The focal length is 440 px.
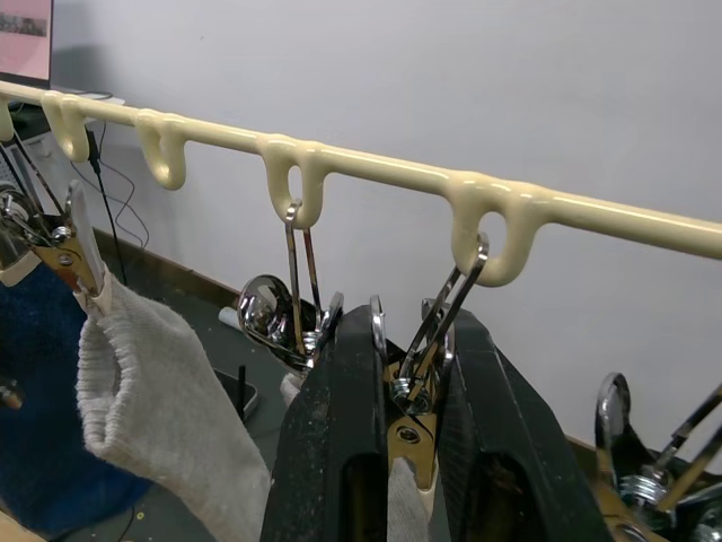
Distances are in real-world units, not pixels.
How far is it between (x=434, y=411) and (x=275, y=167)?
0.06m

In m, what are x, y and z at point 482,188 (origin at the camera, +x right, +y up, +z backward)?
(0.022, 0.015, -0.081)

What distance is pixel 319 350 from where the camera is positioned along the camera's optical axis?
0.282ft

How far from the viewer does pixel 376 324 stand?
0.268 feet

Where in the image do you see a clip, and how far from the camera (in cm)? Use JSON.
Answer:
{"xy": [414, 390], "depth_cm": 7.9}

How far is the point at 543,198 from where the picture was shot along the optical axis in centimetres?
7.7

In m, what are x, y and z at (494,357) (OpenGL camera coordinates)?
(0.023, -0.015, -0.075)

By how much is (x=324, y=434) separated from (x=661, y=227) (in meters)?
0.06

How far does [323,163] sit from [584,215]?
0.05 meters

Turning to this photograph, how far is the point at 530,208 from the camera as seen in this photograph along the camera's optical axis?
77 millimetres

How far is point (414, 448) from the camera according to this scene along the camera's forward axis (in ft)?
0.28

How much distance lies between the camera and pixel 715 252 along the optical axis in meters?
0.07

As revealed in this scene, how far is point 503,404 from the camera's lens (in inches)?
2.61

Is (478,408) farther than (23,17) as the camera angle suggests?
No

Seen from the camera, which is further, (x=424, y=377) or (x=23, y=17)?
(x=23, y=17)

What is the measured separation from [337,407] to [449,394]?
2.0cm

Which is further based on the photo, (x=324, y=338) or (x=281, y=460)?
(x=324, y=338)

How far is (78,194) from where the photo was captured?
13.7 cm
